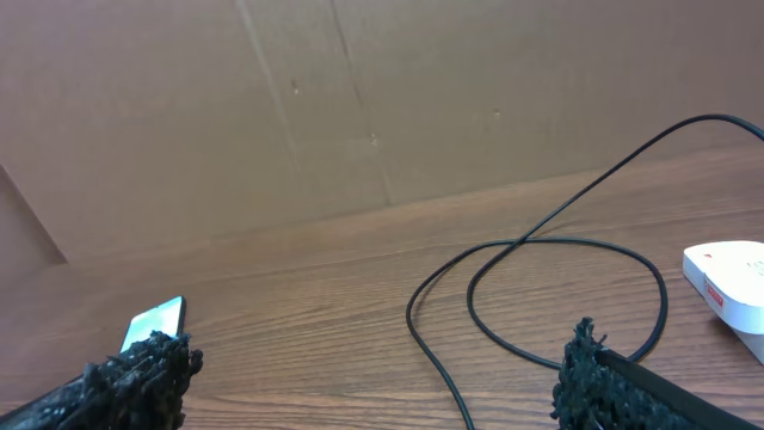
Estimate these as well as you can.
Work out how far the gripper fingertips are from the white plug at 722,266. In metres, please.
0.324
